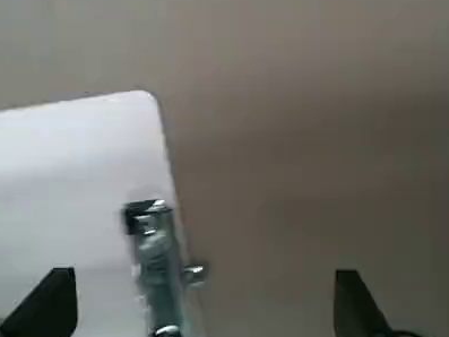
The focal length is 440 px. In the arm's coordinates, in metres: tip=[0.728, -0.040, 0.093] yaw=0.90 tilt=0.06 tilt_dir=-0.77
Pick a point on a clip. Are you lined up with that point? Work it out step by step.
Clip: at (156, 277)
Where the gripper would land: (220, 192)
Gap right in the image ≈ -0.039 m
Gap up in the image ≈ -0.051 m
Image right, in the arm's axes = (cos(yaw), sin(yaw)) = (cos(0.90), sin(0.90)) = (0.622, 0.783)
Image up, in the arm's axes = (-sin(yaw), cos(yaw)) = (-0.783, 0.622)
Move = gap right × image right + gap up × image up = -0.039 × (0.622, 0.783) + (-0.051) × (-0.783, 0.622) = (0.016, -0.062) m
New position = tip + move = (0.728, -0.040) + (0.016, -0.062) = (0.744, -0.102) m
Length of the move = √(0.016² + (-0.062)²) = 0.064 m
Lined up (within 0.02 m)? 0.064 ≥ 0.02, so no
